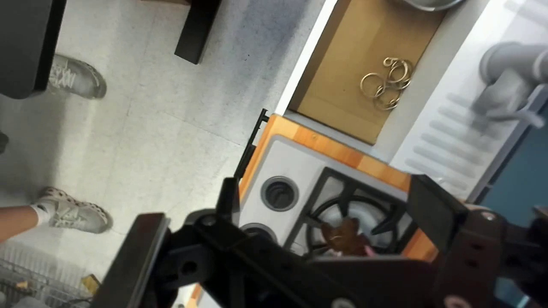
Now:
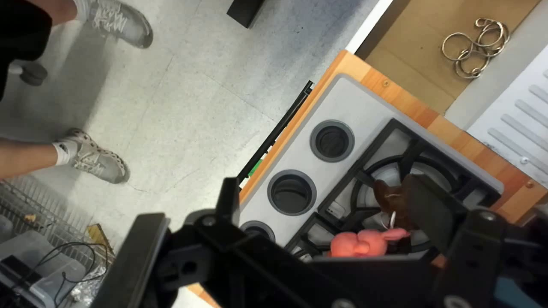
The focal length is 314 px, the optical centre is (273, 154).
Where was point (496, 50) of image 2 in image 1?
[406, 82]
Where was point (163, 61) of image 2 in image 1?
[122, 108]
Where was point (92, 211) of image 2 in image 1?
[83, 263]
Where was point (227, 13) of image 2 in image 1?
[175, 53]
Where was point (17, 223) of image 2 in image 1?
[10, 293]
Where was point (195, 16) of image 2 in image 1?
[144, 61]
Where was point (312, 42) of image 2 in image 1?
[261, 66]
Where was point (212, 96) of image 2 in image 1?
[177, 133]
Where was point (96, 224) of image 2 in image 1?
[89, 275]
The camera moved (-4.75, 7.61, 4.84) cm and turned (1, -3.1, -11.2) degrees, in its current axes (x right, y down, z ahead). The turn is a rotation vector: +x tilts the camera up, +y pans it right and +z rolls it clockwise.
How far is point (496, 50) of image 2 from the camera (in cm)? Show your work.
In image 1: (406, 82)
Lens distortion: small
Corrected for the turn = (406, 82) rotated by (-1, 3.1, 11.2) degrees = (437, 115)
Parallax in y = 115 - 50 = 65 px
Pixels from centre = 115 - 154 = -39 px
Depth = (focal length * move down - pixels from centre * move ahead) / parallax = (314 * 7.61 - (-39) * 4.84) / 65 = (2389.54 - (-188.76)) / 65 = 2578.3 / 65 = 39.7 cm
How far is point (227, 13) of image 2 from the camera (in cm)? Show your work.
In image 1: (175, 53)
Lens distortion: small
Corrected for the turn = (175, 53) rotated by (-1, 3.1, 11.2) degrees = (214, 45)
Parallax in y = 45 - 13 = 32 px
Pixels from centre = 45 - 154 = -109 px
Depth = (focal length * move down - pixels from centre * move ahead) / parallax = (314 * 7.61 - (-109) * 4.84) / 32 = (2389.54 - (-527.56)) / 32 = 2917.1 / 32 = 91.2 cm
